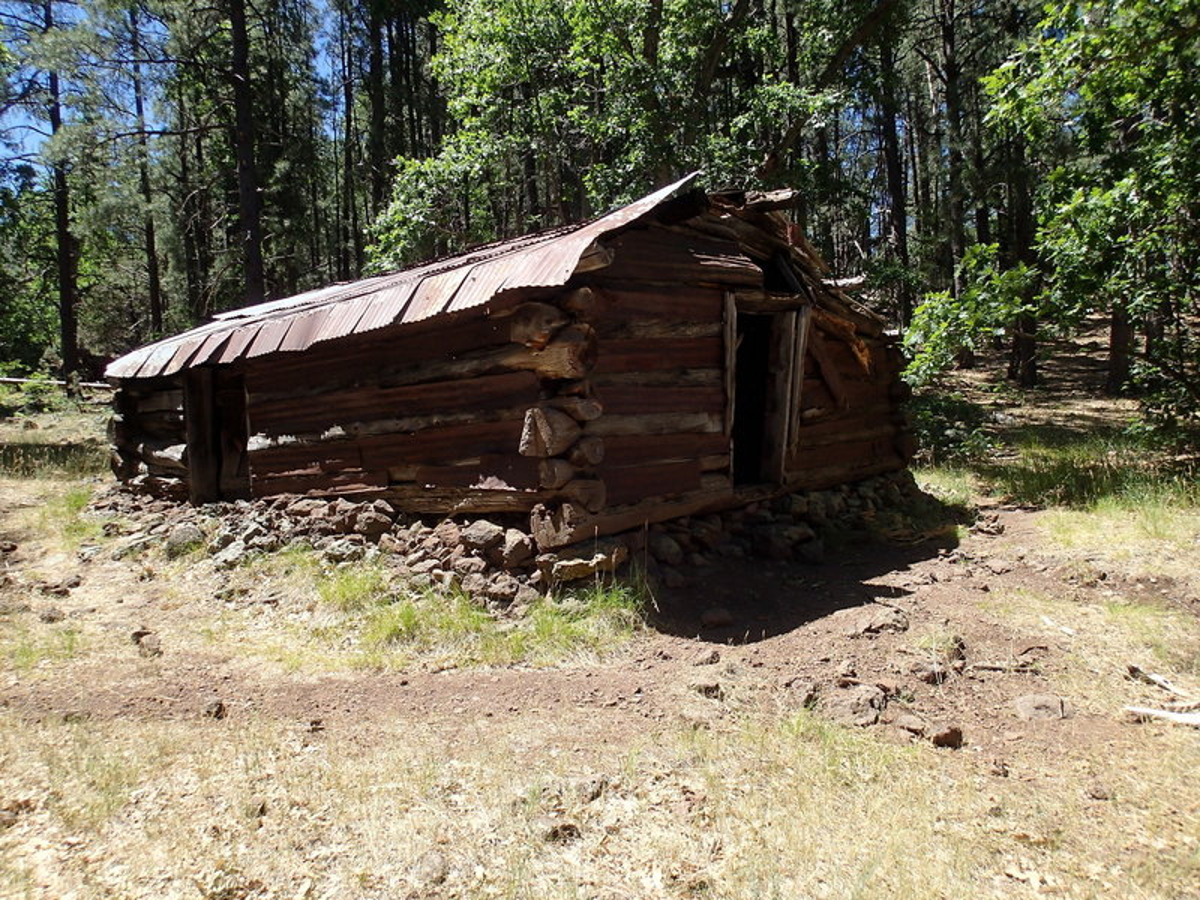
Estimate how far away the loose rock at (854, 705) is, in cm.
404.3
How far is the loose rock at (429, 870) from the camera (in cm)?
275.8
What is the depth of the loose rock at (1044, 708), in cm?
394.7
